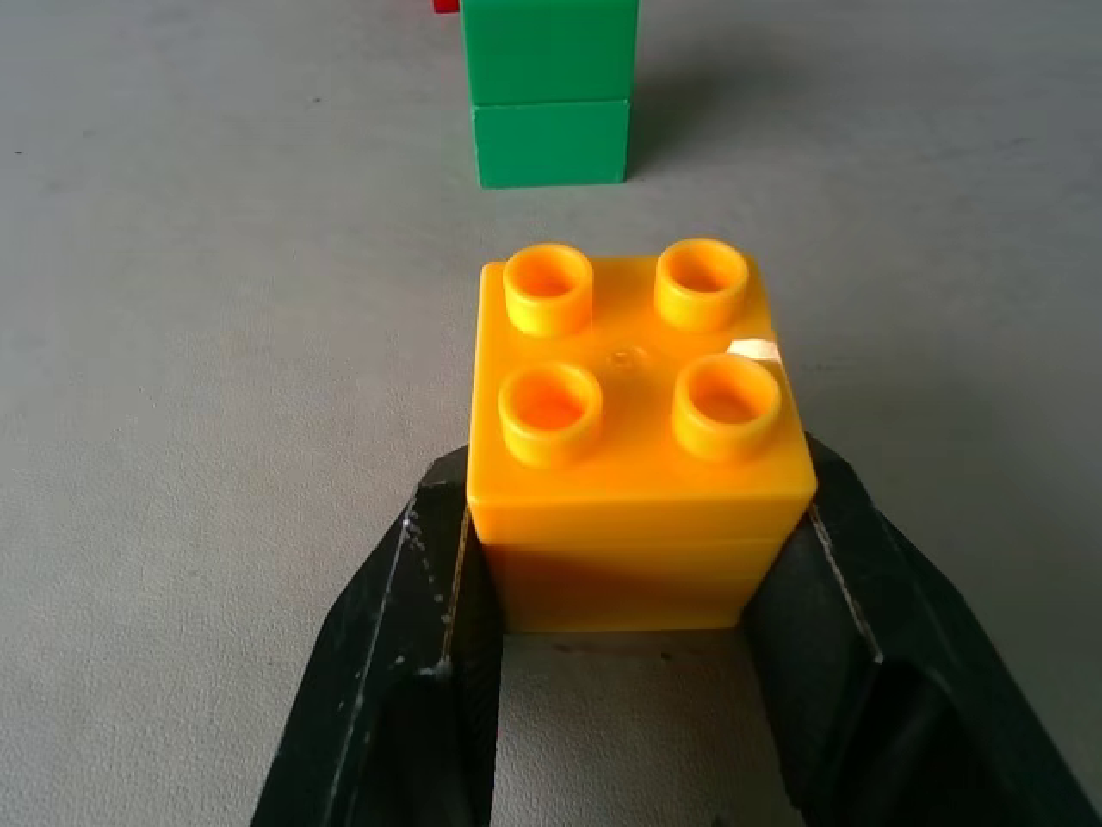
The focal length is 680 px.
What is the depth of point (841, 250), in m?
0.130
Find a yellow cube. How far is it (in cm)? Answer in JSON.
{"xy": [636, 448], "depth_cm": 6.8}
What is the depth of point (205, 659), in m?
0.088
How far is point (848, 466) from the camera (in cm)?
7.5
